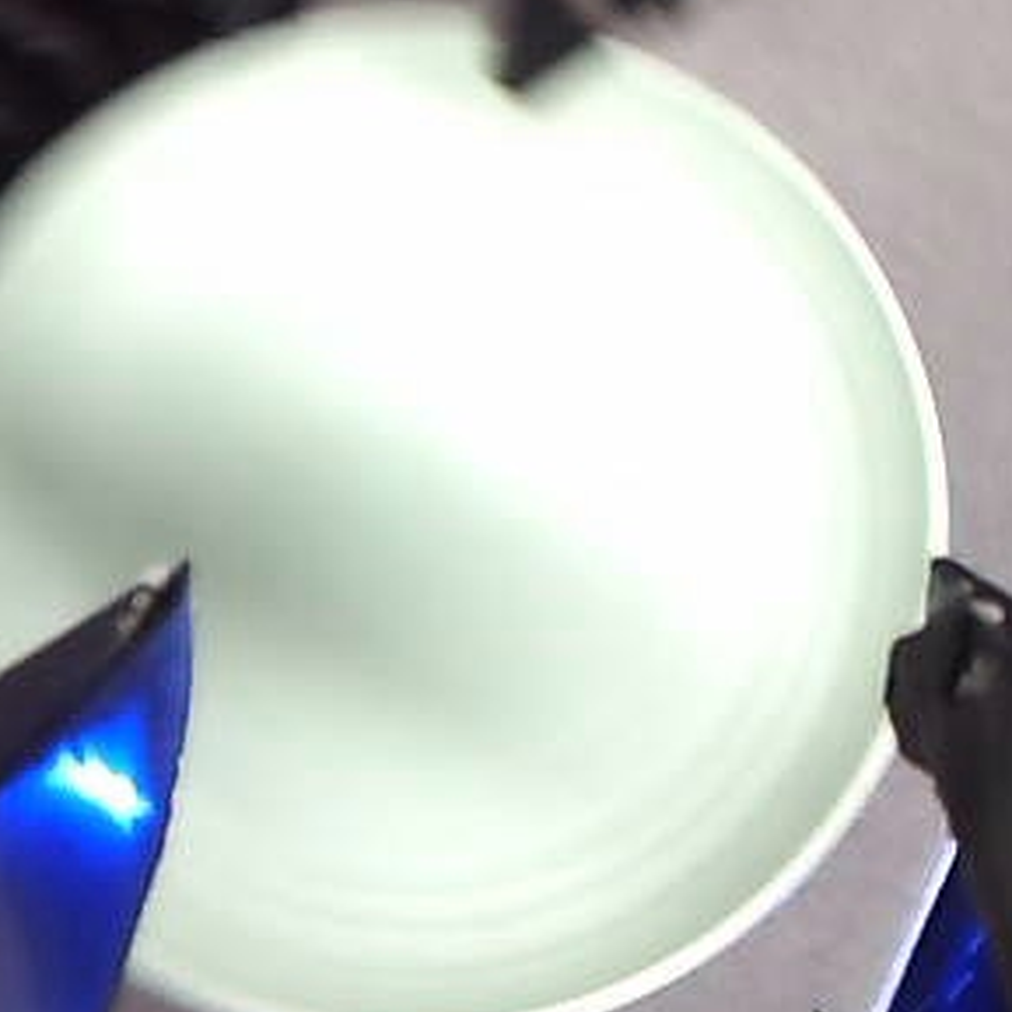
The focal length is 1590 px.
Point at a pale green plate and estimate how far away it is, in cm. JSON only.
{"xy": [516, 407], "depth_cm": 33.0}
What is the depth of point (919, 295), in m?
0.419
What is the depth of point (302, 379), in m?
0.332
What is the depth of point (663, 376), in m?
0.329
